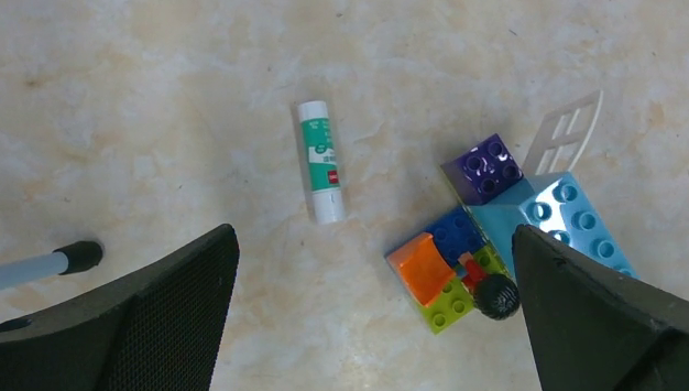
The range from the camera to the spot at pixel [413, 112] is 13 inches.
Going straight from the spot at pixel [164, 149] to the spot at pixel [413, 112] covers 7 inches.
In this image, the depth of the spot at pixel [412, 173] is roughly 13 inches.
Comparing how far the spot at pixel [491, 28] and the spot at pixel [487, 227] are from the camera, the farther is the spot at pixel [491, 28].
